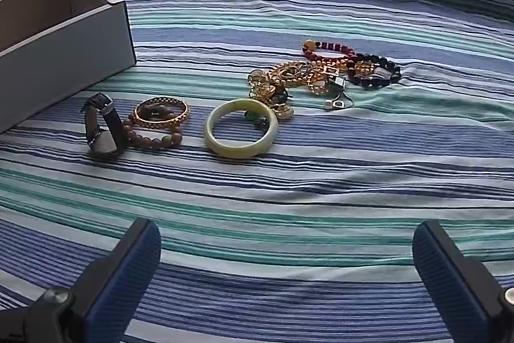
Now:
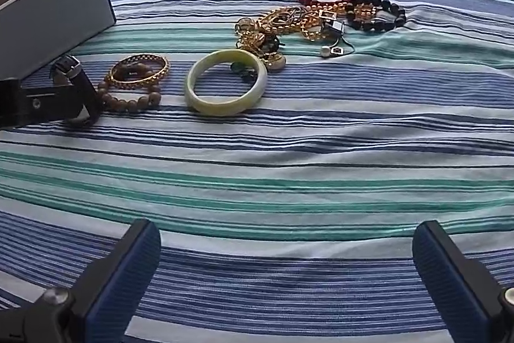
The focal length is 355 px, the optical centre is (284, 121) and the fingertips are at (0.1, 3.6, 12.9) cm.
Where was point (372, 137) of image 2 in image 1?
[367, 181]
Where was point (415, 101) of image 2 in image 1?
[405, 151]
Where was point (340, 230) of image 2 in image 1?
[339, 258]
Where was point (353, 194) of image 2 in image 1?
[350, 229]
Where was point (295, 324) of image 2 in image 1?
[300, 334]
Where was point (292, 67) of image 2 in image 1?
[299, 118]
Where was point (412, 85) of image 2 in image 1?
[403, 137]
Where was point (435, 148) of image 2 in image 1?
[421, 191]
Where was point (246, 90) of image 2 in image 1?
[259, 137]
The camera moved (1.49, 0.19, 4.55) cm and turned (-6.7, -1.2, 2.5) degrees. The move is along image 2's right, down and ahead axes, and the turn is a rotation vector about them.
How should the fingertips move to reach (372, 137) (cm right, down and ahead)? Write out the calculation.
Same point in image 1: (367, 181)
Lens distortion: small
Without the rotation = (367, 181) rotated by (6.7, 1.2, -2.5) degrees = (375, 135)
Parallax in x = 375 - 372 = 3 px, too small to triangulate
Depth ≈ 27.7 cm
Right of the camera = (x - centre x) × depth / focal length = (372 - 284) × 27.7 / 355 = 6.9 cm
Down from the camera = (y - centre y) × depth / focal length = (137 - 121) × 27.7 / 355 = 1.2 cm
From the fingertips = (right, down, depth) - fingertips = (6.9, 1.2, 27.7) - (0.1, 3.6, 12.9) = (6.8, -2.4, 14.8) cm
If I closed now, would that point be between the fingertips? no
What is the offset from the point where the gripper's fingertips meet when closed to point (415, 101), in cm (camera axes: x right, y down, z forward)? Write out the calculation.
Same point in image 1: (405, 151)
Lens distortion: small
Without the rotation = (405, 151) rotated by (6.7, 1.2, -2.5) degrees = (413, 104)
Parallax in y = 104 - 101 = 3 px, too small to triangulate
Depth ≈ 30.3 cm
Right of the camera ≈ 11.7 cm
Down from the camera ≈ -1.7 cm
From the fingertips = (right, down, depth) - fingertips = (11.7, -1.7, 30.3) - (0.1, 3.6, 12.9) = (11.6, -5.3, 17.4) cm
If I closed now, would that point be between the fingertips? no
